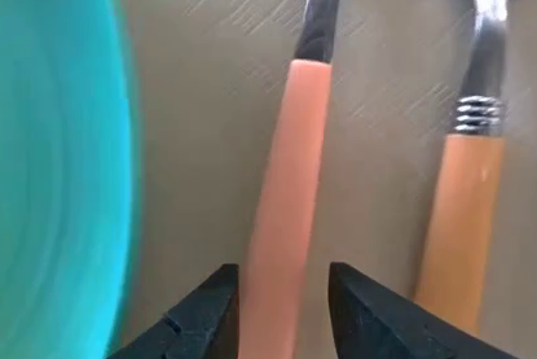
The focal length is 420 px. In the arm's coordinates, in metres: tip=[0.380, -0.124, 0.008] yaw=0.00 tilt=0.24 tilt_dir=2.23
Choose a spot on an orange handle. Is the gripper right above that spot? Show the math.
Orange handle: pixel (282, 196)
Where the gripper would land: (288, 274)
Error right in the image ≈ -0.002 m
Error up in the image ≈ 0.021 m
Image right, in the arm's axes = (cos(yaw), sin(yaw)) = (cos(0.00), sin(0.00)) = (1.000, 0.000)
Image up, in the arm's axes = (-sin(yaw), cos(yaw)) = (0.000, 1.000)
Move = error right × image right + error up × image up = -0.002 × (1.000, 0.000) + 0.021 × (0.000, 1.000) = (-0.002, 0.021) m
Goal = tip + move = (0.380, -0.124) + (-0.002, 0.021) = (0.378, -0.103) m
Distance to move = √((-0.002)² + 0.021²) = 0.021 m
Lined up (within 0.02 m)? 0.021 ≥ 0.02, so no
